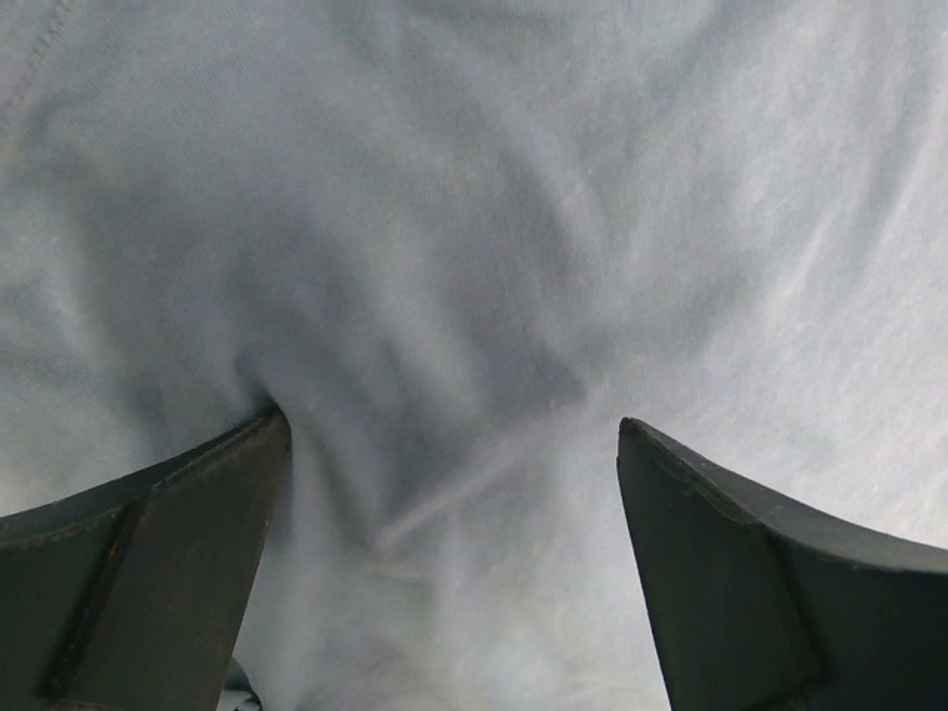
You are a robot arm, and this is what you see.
[request] How far in the gripper's pointing direction does the cloth at (471, 233) lie beyond the fingertips?
[reply] 35 millimeters
